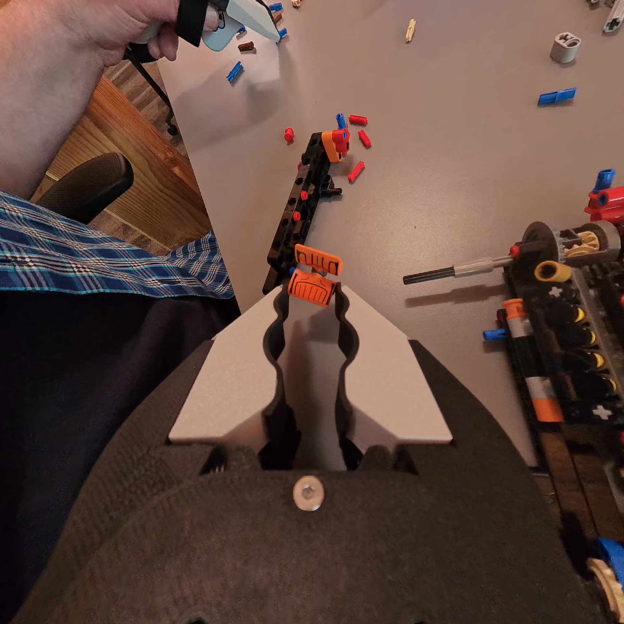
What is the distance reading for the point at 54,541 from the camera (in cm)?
11.0

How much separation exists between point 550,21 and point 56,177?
0.727 m

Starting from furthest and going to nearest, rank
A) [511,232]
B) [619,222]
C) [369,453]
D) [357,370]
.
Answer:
[511,232], [619,222], [357,370], [369,453]

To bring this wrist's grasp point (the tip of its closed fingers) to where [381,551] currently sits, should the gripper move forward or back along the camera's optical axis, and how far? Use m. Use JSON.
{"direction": "back", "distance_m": 0.110}

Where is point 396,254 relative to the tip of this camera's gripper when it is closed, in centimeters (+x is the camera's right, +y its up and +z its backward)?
(5.1, 2.0, -0.6)

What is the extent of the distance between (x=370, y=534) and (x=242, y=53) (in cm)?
44.6

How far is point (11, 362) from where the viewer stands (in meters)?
0.127

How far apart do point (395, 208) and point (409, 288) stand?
57 mm

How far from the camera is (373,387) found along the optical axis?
7.6 cm

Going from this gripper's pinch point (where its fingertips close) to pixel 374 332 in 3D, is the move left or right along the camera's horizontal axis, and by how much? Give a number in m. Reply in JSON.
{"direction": "right", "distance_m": 0.023}

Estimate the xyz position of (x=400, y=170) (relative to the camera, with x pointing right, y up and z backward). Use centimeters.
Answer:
(6.0, 9.5, -17.6)

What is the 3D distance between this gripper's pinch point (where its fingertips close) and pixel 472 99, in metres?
0.164

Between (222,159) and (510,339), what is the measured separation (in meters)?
0.280

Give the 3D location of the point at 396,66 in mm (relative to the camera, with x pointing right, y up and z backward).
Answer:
(67, 195, -208)

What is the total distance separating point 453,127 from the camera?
0.171 meters

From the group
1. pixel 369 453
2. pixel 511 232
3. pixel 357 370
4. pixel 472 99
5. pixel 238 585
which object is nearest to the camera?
pixel 238 585

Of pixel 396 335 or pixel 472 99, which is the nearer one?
pixel 396 335

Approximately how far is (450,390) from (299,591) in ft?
0.191

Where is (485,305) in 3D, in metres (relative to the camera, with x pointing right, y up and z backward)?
(0.087, 0.004, -0.132)

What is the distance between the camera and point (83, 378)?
14.4 centimetres

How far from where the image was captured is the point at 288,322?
0.565 ft

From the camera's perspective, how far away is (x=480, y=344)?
0.417ft

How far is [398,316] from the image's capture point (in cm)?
14.7

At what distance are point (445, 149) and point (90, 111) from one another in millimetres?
591

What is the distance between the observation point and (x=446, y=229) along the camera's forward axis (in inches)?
5.97

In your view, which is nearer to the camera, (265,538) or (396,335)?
(265,538)

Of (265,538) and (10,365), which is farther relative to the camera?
(10,365)
